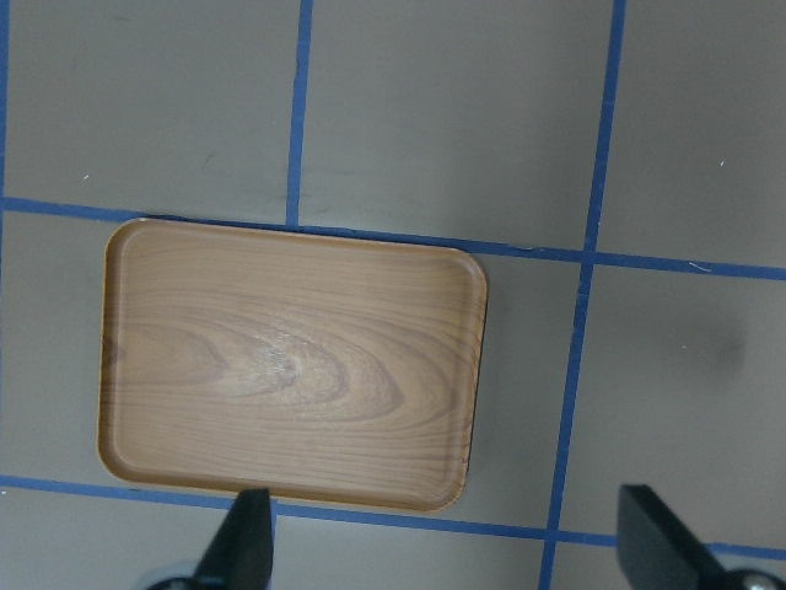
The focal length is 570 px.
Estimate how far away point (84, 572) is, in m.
0.504
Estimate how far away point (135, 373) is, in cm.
48.0
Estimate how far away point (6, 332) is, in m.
0.479
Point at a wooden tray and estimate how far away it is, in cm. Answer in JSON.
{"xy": [299, 365], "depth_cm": 47.8}
